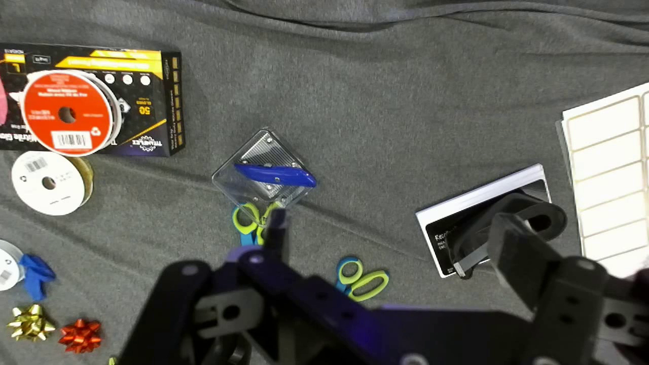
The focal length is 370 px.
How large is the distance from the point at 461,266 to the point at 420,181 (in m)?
0.14

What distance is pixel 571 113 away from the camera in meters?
0.52

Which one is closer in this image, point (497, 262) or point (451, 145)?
point (497, 262)

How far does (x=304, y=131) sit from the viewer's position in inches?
21.01

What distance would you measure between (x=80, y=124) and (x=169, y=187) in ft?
0.50

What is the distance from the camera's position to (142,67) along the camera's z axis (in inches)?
17.56

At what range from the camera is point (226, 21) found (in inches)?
18.94

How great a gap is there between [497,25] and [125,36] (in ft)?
1.59

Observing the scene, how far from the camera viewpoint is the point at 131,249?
0.59 meters

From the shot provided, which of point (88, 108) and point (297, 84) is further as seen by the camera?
point (297, 84)

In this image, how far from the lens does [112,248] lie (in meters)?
0.59

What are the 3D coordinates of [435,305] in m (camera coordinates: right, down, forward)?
(0.187, 0.206, 0.631)

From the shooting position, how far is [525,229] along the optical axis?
0.14m

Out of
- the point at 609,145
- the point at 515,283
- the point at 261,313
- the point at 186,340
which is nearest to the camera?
the point at 186,340

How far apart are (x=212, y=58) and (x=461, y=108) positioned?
34.8 cm

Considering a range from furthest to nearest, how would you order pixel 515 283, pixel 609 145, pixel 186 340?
pixel 609 145 → pixel 515 283 → pixel 186 340

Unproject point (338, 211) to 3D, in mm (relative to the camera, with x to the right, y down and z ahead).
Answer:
(21, 42, 576)

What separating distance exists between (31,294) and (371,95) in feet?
2.04

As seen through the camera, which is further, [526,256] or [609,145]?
[609,145]

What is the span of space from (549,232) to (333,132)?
0.32m

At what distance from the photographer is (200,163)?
0.55 meters

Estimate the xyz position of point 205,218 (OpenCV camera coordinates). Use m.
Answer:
(-0.185, 0.052, 0.578)

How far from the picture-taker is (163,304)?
0.303ft
